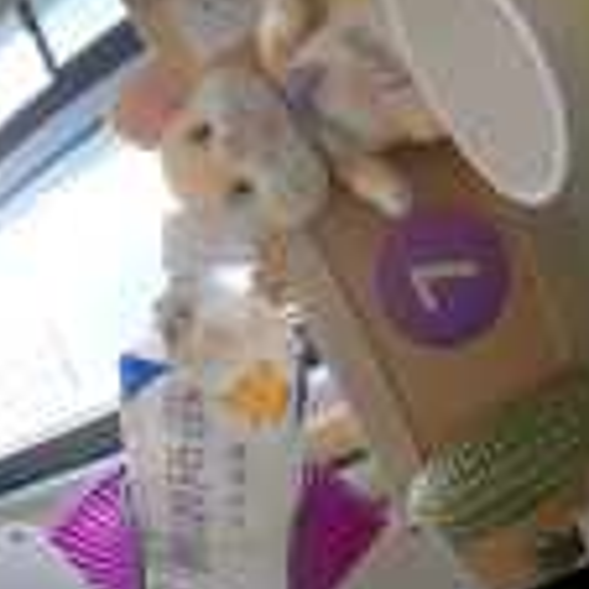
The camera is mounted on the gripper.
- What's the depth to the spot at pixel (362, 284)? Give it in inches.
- 14.4 in or so.
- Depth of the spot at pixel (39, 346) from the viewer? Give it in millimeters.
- It's about 1125 mm away.
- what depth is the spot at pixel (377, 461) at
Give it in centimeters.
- 37.5 cm from the camera.
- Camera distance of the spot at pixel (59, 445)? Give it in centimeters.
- Estimated at 98.3 cm.
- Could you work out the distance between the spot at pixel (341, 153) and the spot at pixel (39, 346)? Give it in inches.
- Approximately 44.9 in.
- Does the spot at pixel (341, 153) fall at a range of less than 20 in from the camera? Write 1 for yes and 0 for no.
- 1
